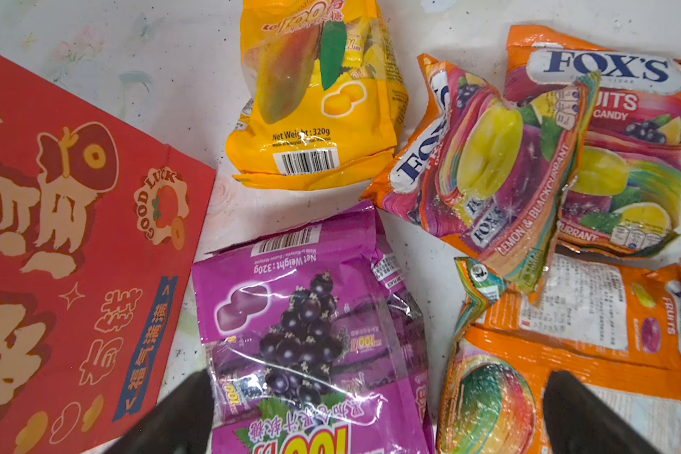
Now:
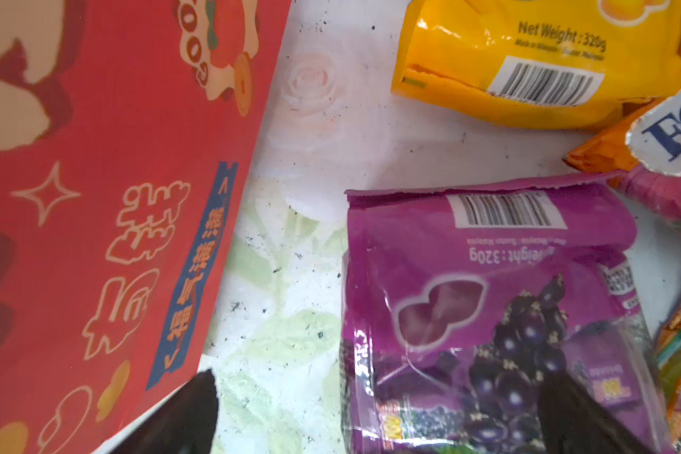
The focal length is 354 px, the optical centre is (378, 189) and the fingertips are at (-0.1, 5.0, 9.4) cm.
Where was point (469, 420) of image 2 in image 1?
[266, 376]
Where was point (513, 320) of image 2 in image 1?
[297, 307]
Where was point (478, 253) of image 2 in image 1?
[259, 268]
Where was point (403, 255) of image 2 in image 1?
[216, 279]
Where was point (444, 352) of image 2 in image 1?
[249, 334]
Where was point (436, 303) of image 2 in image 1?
[237, 303]
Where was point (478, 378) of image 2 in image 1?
[265, 345]
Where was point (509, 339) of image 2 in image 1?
[293, 320]
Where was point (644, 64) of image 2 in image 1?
[361, 133]
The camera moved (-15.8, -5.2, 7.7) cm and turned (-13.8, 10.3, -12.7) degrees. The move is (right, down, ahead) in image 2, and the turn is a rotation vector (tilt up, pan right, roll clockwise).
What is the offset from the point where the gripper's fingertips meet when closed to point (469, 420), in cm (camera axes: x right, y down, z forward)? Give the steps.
Match in image 1: (266, 376)
Lens distortion: small
Without the rotation = (266, 376) rotated by (13.8, -10.3, 12.7) degrees = (174, 254)
Disparity in x = 174 - 469 = -295 px
Pixels from centre = 174 - 378 = -204 px
Depth = (focal length * move right - pixels from centre * move ahead) / disparity = (354 * (-15.8) - (-204) * 7.7) / (-295) = (-5593.2 - (-1570.8)) / (-295) = -4022.4 / (-295) = 13.6 cm
Right of the camera ≈ 3.5 cm
Down from the camera ≈ 8.3 cm
From the fingertips = (right, down, depth) - fingertips = (3.5, 8.3, 13.6) - (-0.1, 5.0, 9.4) = (3.6, 3.3, 4.2) cm
Between the fingers? no
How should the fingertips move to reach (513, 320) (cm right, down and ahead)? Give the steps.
Match in image 1: (297, 307)
Lens distortion: small
Without the rotation = (297, 307) rotated by (13.8, -10.3, 12.7) degrees = (216, 195)
Disparity in x = 216 - 513 = -297 px
Pixels from centre = 216 - 378 = -162 px
Depth = (focal length * move right - pixels from centre * move ahead) / disparity = (354 * (-15.8) - (-162) * 7.7) / (-297) = (-5593.2 - (-1247.4)) / (-297) = -4345.8 / (-297) = 14.6 cm
Right of the camera ≈ 5.6 cm
Down from the camera ≈ 5.0 cm
From the fingertips = (right, down, depth) - fingertips = (5.6, 5.0, 14.6) - (-0.1, 5.0, 9.4) = (5.7, 0.0, 5.2) cm
Between the fingers? no
